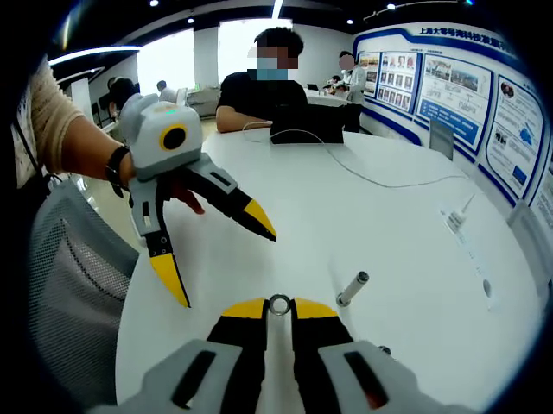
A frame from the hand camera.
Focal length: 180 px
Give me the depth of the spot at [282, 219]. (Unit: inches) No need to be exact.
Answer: 11 in
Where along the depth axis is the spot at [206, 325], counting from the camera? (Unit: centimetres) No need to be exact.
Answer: 15 cm
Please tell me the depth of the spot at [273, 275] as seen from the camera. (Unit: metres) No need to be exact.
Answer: 0.20 m
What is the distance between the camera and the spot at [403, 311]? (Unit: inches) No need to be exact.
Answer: 6 in
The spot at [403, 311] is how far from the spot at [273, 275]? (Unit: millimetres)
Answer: 170 mm
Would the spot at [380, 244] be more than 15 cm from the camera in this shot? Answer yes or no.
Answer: Yes
